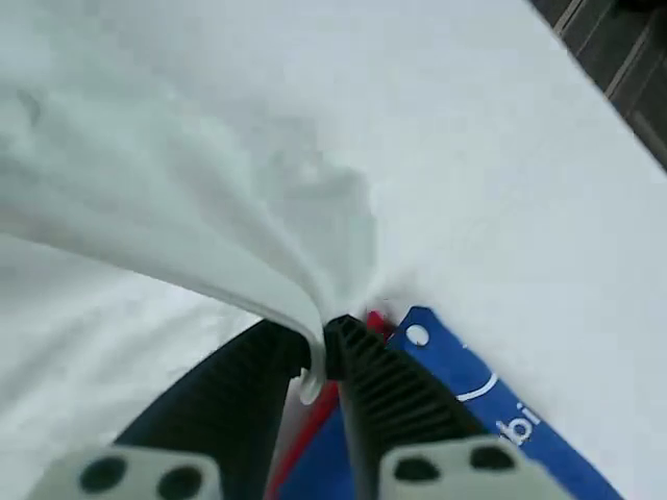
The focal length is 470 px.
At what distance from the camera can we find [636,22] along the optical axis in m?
1.418

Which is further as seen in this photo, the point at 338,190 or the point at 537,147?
the point at 537,147

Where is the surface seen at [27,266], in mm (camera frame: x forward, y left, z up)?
(208, 139, -7)

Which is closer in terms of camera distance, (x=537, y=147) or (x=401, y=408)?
(x=401, y=408)

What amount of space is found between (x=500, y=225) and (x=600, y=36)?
1403 mm

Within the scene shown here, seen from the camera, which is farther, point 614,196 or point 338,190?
point 614,196

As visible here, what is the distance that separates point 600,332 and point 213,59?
0.295 meters

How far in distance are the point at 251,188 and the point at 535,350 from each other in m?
0.207

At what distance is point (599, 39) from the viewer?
137.2cm

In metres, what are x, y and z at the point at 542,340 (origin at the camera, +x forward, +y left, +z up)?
(0.304, -0.129, -0.058)

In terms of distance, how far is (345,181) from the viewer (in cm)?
25.2

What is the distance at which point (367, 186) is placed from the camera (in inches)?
10.23

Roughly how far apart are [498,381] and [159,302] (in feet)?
0.579

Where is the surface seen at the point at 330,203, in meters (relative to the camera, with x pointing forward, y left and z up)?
(0.245, 0.006, 0.024)

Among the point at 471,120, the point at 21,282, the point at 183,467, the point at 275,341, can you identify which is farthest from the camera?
the point at 471,120

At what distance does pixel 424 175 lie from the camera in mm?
273

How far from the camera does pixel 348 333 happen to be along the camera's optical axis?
0.402 feet

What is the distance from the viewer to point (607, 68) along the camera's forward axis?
138.5 cm

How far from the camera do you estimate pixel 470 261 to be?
11.21 inches

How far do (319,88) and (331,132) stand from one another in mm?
24

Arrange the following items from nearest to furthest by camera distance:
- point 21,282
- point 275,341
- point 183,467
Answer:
point 183,467
point 275,341
point 21,282

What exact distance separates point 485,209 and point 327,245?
107mm

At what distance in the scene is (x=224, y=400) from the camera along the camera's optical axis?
9.5 cm
